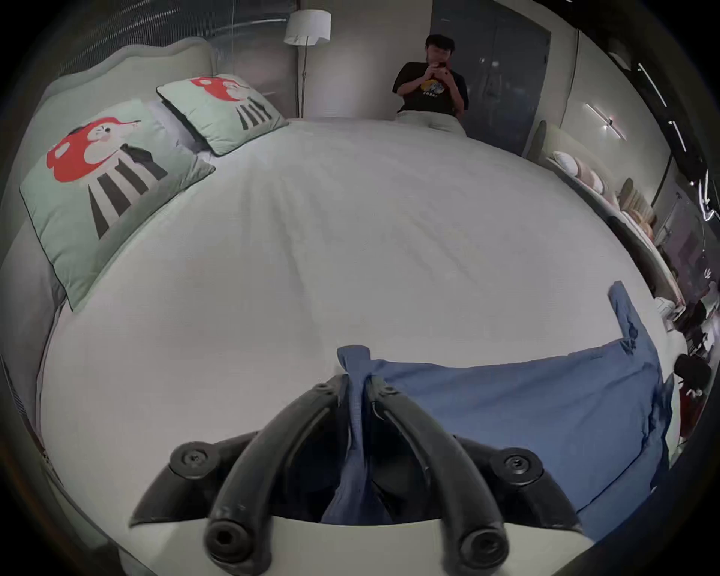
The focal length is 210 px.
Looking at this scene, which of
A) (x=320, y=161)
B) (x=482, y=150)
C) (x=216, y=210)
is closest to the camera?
(x=216, y=210)

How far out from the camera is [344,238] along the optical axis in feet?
0.742

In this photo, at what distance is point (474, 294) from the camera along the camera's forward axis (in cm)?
19.0

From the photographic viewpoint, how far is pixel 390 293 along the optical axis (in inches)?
7.30

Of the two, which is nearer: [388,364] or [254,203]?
[388,364]

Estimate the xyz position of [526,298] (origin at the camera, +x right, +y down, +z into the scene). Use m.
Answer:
(0.185, 0.012, 0.191)

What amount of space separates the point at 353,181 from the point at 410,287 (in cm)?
22.0

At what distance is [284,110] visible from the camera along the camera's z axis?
4.965 ft

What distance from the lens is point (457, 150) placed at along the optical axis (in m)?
0.552

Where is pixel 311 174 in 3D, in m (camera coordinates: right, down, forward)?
(-0.085, -0.198, 0.333)

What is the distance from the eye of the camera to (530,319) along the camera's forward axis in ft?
0.571

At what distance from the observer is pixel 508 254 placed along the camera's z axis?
23.4cm

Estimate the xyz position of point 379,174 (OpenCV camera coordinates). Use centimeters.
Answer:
(3.3, -19.9, 34.2)

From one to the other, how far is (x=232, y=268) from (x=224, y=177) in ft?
0.959

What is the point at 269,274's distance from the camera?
0.623 feet

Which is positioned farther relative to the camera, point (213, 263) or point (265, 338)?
point (213, 263)

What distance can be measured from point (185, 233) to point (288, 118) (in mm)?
2175

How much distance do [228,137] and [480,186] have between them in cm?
69.8

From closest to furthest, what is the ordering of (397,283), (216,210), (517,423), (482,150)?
(517,423) < (397,283) < (216,210) < (482,150)

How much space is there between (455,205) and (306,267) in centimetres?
24.7

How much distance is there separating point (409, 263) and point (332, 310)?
0.092 meters

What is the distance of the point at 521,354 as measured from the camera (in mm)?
151

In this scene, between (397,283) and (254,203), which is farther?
(254,203)
